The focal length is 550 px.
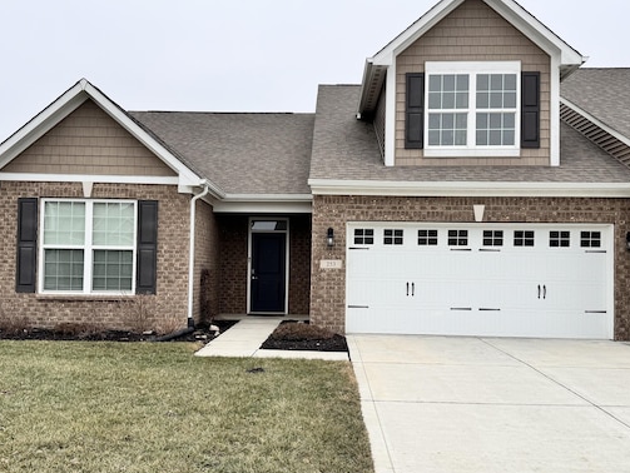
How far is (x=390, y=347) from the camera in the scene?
388 inches

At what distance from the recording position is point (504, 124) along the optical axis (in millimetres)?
11815

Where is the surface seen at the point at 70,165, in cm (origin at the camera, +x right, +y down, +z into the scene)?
(-495, -143, 1110)

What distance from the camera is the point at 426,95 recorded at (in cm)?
1186

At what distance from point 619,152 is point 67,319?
1198 cm

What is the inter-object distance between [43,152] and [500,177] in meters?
9.27

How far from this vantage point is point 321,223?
443 inches

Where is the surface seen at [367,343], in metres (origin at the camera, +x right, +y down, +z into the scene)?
(0.98, 2.00, 10.22)

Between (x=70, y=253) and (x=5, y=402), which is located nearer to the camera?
(x=5, y=402)

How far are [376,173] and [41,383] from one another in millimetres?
7376

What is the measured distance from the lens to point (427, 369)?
8014mm

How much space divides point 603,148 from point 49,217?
12.0 meters

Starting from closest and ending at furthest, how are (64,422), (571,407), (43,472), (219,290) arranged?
(43,472), (64,422), (571,407), (219,290)

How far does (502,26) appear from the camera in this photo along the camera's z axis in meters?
11.9

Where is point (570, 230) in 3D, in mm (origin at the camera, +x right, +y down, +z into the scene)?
(5185, -111, 11262)

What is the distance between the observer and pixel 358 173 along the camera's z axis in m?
11.4

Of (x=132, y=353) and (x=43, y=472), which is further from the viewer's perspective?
(x=132, y=353)

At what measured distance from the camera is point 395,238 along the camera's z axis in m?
11.4

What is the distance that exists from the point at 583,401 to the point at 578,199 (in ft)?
18.9

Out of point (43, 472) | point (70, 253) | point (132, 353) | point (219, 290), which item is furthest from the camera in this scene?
point (219, 290)

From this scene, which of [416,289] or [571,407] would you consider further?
[416,289]

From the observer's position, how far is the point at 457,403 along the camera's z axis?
623cm

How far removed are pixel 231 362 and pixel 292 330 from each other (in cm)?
239
